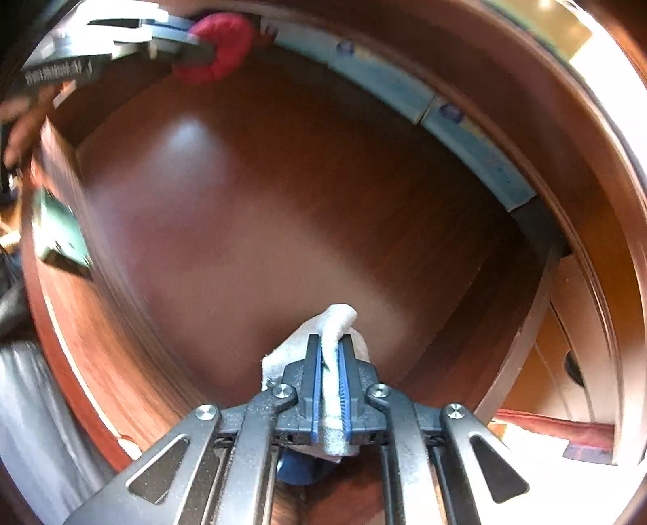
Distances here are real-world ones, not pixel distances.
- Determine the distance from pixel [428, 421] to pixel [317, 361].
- 4.9 cm or so.
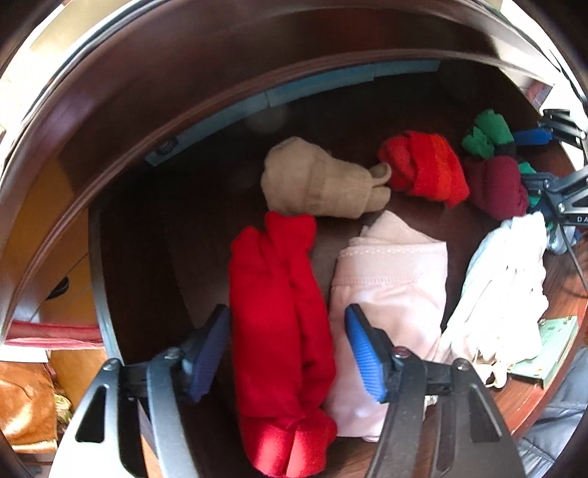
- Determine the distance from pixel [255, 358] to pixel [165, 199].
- 14.8 cm or so.
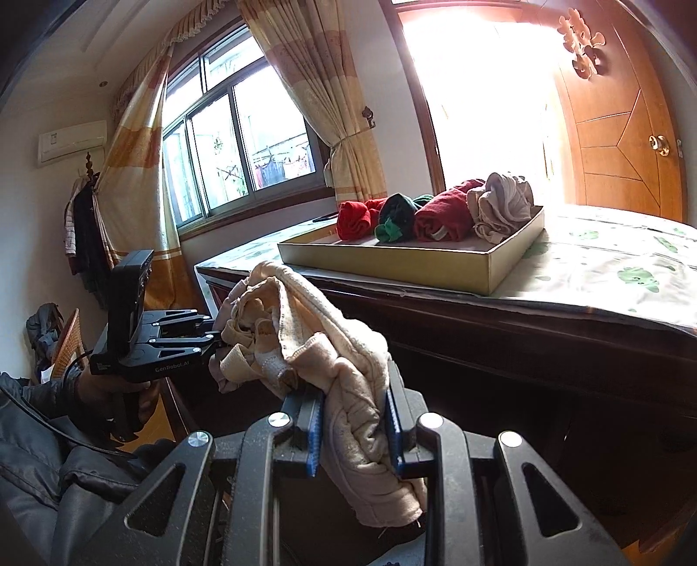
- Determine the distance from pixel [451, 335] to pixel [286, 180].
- 156.2 cm or so.
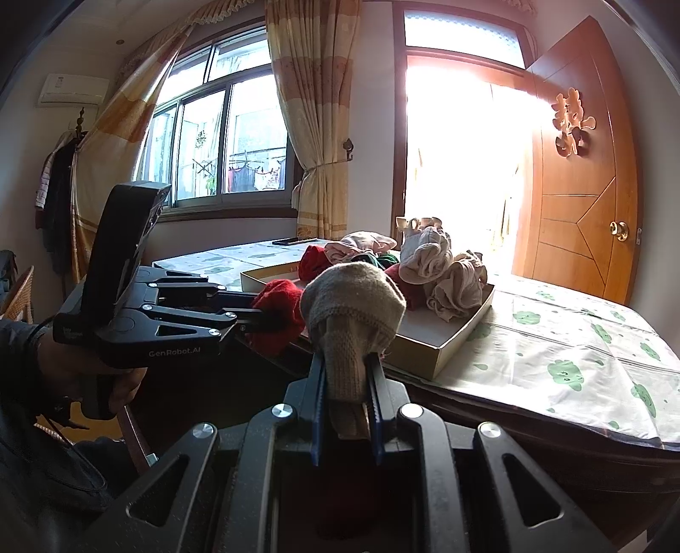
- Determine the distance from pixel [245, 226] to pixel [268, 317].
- 139.8 cm or so.
